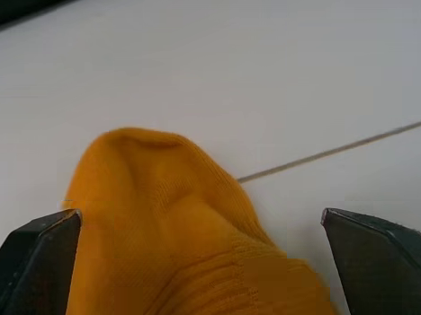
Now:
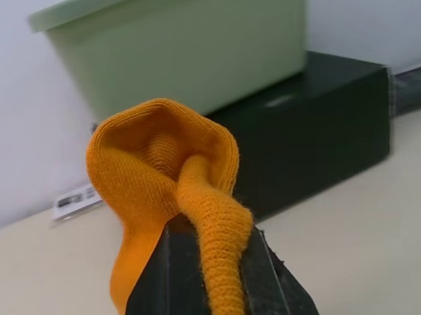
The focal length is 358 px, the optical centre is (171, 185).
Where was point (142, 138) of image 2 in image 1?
moved
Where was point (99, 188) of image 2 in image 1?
moved
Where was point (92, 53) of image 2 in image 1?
out of view
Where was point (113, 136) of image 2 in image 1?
moved
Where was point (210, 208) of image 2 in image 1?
moved
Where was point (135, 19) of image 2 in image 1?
out of view
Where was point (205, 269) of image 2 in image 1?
moved
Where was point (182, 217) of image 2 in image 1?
on the gripper
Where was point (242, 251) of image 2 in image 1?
on the gripper
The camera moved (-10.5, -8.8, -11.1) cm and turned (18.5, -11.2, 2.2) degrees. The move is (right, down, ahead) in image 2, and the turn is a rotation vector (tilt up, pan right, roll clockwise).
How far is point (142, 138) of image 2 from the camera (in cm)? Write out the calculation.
In image 1: it moved, so can't triangulate
Depth by eye ≈ 10.3 cm
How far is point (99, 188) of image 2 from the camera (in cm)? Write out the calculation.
In image 1: it moved, so can't triangulate
Depth by eye ≈ 10.2 cm
